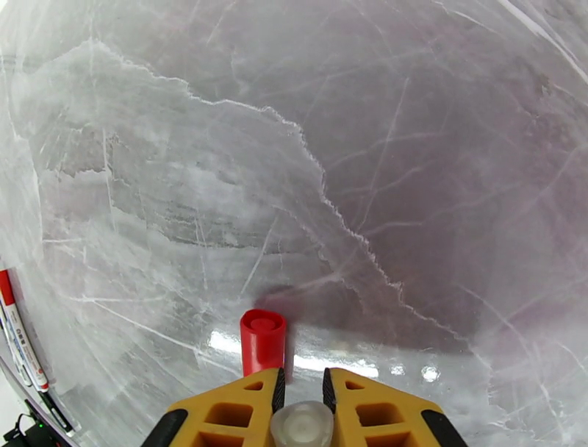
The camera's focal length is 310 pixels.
Could you check whether the gripper is right or left of the red cap located at (263,342) in this image?
Answer:
right
Is the pale cap located at (301,427) supposed to come closer to the camera or go farther from the camera to get to the red cap located at (263,342)?
Answer:
farther
